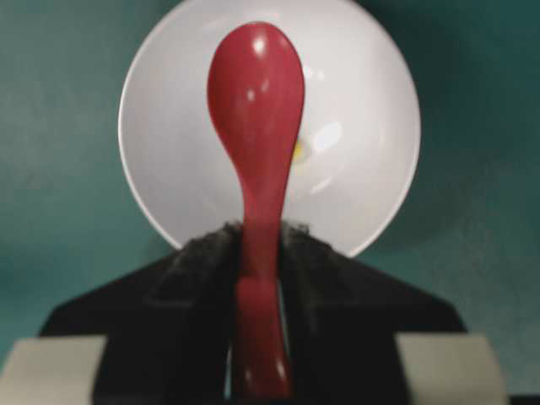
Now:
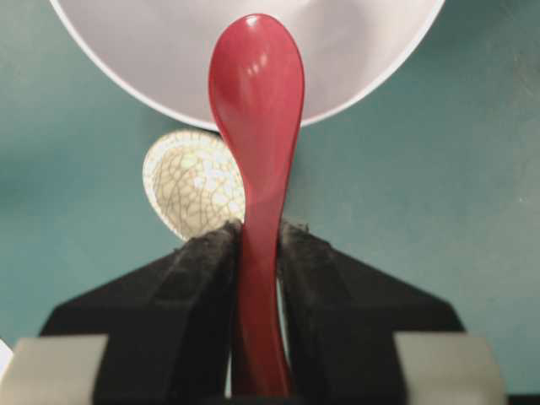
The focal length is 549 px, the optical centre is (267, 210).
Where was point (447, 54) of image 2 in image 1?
[393, 256]
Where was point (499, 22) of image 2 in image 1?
[433, 242]
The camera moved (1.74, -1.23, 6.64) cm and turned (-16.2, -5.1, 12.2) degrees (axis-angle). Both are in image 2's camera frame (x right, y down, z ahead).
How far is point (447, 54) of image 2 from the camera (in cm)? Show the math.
In image 1: (393, 256)
Lens distortion: small
Corrected for the turn = (393, 256) rotated by (16.2, 5.1, -12.2) degrees = (440, 65)
Parallax in y = 65 - 54 = 11 px
Pixels from centre = 65 - 210 = -145 px
Depth = (focal length * move down - pixels from centre * move ahead) / parallax = (549 * (-1.23) - (-145) * 6.64) / 11 = (-675.27 - (-962.8)) / 11 = 287.53 / 11 = 26.1 cm
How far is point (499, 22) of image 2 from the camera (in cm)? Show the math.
In image 1: (433, 242)
Lens distortion: small
Corrected for the turn = (433, 242) rotated by (16.2, 5.1, -12.2) degrees = (481, 40)
Parallax in x = 481 - 499 = -18 px
Pixels from centre = 481 - 267 = 214 px
Depth = (focal length * move right - pixels from centre * move ahead) / parallax = (549 * 1.74 - 214 * 6.64) / (-18) = (955.26 - 1420.96) / (-18) = -465.7 / (-18) = 25.9 cm
